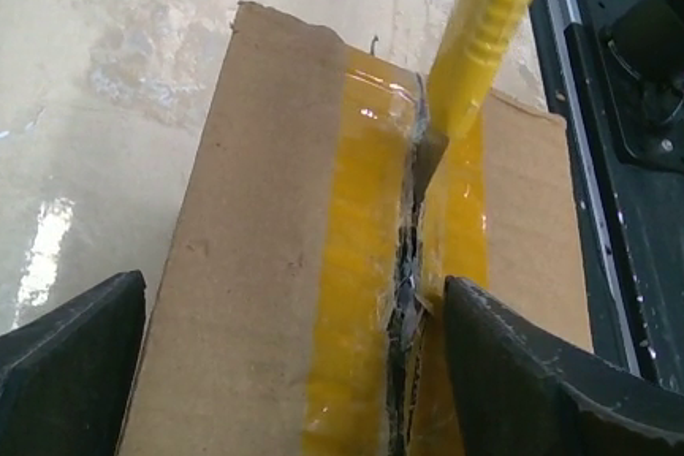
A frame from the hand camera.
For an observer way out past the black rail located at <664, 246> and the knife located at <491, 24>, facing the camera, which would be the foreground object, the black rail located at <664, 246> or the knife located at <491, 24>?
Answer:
The black rail.
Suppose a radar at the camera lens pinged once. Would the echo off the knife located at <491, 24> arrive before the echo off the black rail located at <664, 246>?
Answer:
Yes.
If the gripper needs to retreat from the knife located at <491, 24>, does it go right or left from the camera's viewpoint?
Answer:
Left.
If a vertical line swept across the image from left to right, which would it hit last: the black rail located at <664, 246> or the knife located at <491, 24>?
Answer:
The black rail.
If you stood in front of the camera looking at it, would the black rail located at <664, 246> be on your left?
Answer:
Yes.
